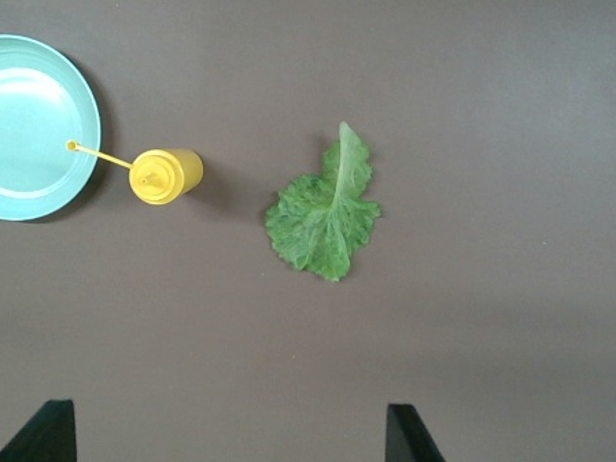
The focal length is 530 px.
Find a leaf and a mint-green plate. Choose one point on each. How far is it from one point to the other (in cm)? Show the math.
Leaf: at (320, 221), depth ≈ 59.2 cm
Mint-green plate: at (3, 104), depth ≈ 58.7 cm
Offset across the image ≈ 37.5 cm
Depth offset = 59.2 − 58.7 = 0.5 cm
Total distance = √(offset across the image² + depth offset²) = √(37.5² + 0.5²) = 37.5 cm
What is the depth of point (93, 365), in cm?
63.4
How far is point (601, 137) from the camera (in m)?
0.582
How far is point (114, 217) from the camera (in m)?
0.608
